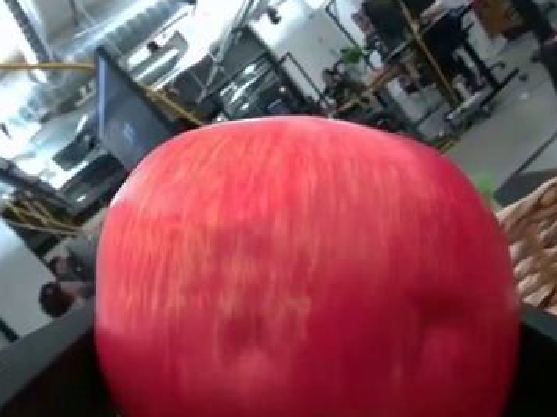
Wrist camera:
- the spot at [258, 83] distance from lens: 527.9 centimetres
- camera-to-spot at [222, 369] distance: 6.8 centimetres
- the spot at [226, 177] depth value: 7.5 centimetres
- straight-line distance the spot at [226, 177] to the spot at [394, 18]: 481.3 centimetres
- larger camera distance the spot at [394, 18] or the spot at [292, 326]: The spot at [394, 18]
